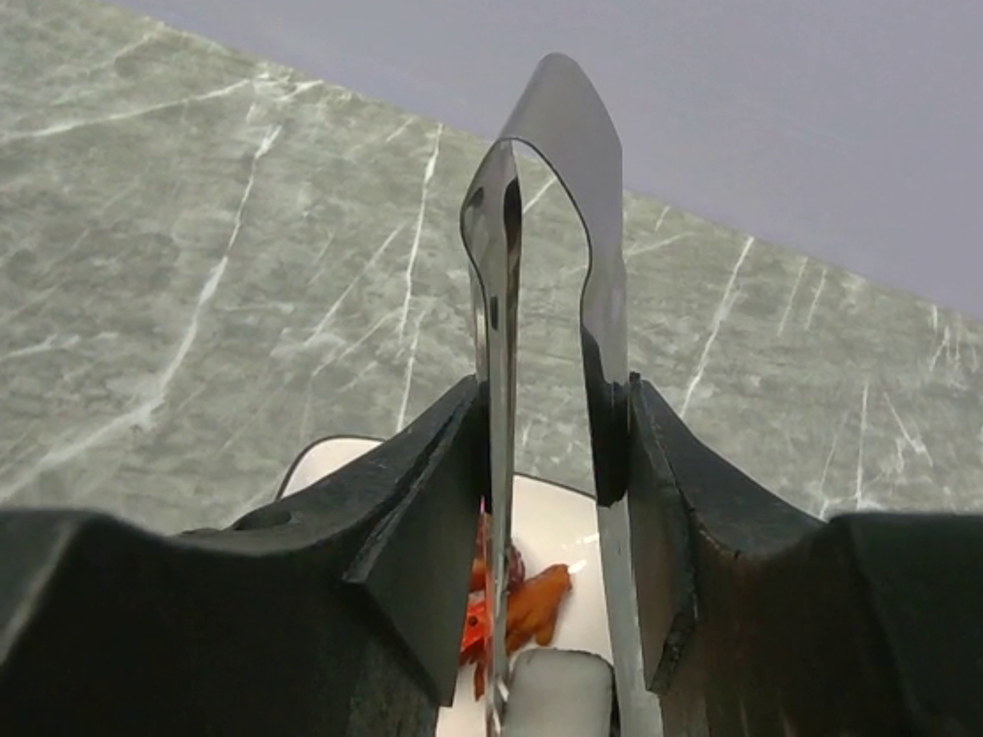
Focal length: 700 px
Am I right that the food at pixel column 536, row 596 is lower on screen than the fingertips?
Yes.

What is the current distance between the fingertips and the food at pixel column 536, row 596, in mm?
Approximately 174 millimeters.

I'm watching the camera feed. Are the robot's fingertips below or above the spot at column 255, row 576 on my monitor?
Above.

